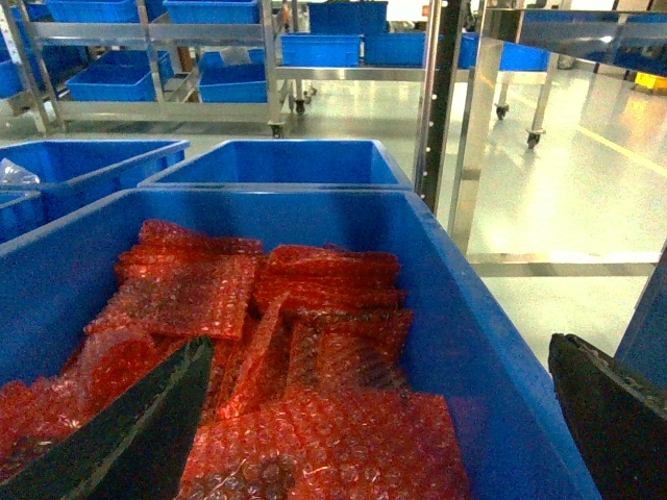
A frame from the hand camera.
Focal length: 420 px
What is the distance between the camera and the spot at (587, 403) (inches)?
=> The spot at (587, 403) sits about 3 inches away.
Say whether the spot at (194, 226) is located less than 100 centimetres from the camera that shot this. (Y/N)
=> Y
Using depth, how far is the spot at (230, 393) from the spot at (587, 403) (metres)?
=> Around 0.25 metres.
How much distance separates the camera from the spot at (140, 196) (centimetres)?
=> Looks like 49 centimetres.
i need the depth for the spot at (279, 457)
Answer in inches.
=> I'd say 9 inches.
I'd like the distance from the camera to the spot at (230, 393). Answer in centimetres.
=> Close to 29 centimetres.
